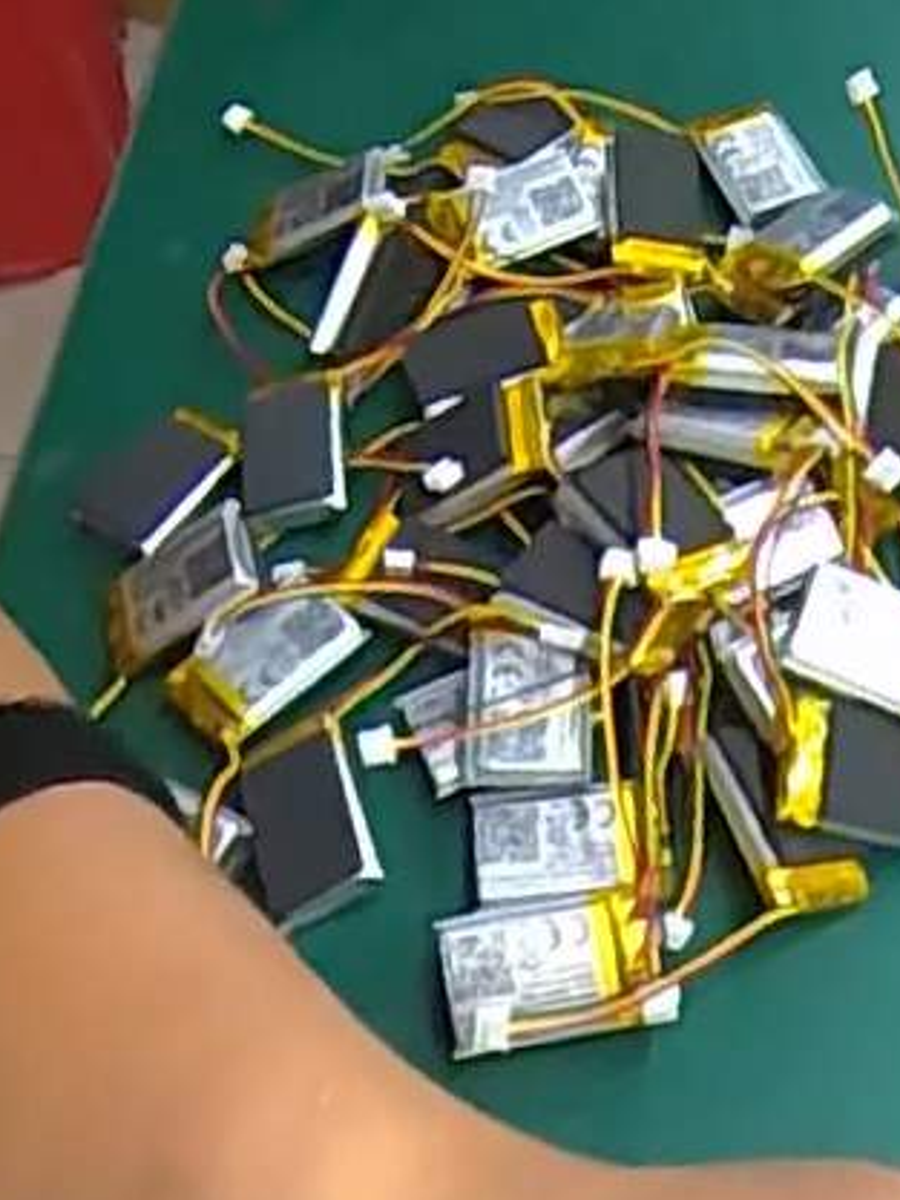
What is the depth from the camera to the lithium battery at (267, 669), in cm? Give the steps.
Edge pixels: (186, 719), (336, 598)
Actual size across the view ≈ 3.4 cm
Size in the image = sqrt((336 - 186)^2 + (719 - 598)^2) = 193 px
Focal length ≈ 1760 px
Depth = focal length * actual size / size in the image = 1760 * 3.4 / 193 = 31.0 cm
